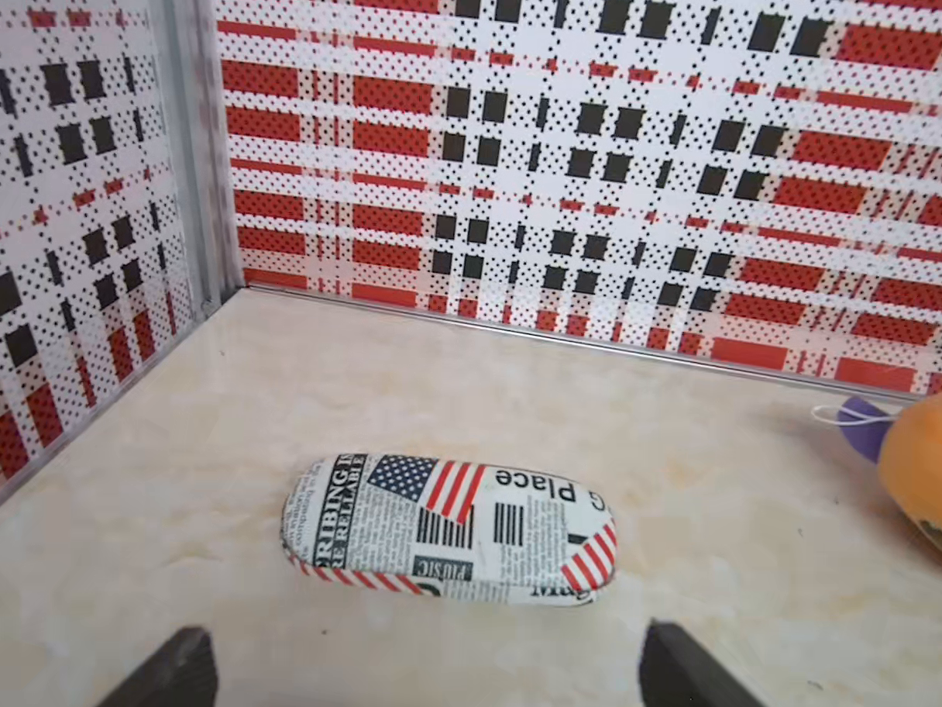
Along the approach direction, how far is the oblong newspaper-print case @ 446,532 past the fingertips (mm)? Just the number. Answer: 121
Exercise: find the lateral displacement from the fingertips to the oblong newspaper-print case @ 446,532. [mm] Answer: right 10
